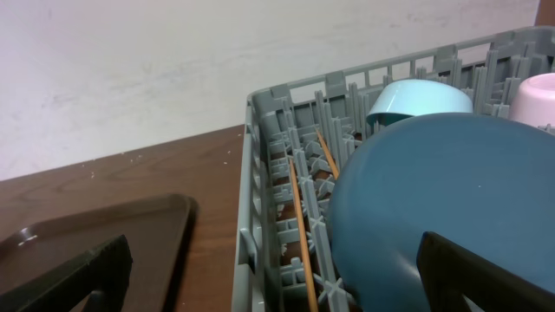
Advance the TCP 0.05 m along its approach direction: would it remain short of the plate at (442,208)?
Yep

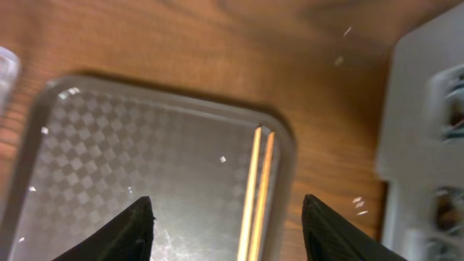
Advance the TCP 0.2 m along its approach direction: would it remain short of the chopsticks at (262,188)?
Nope

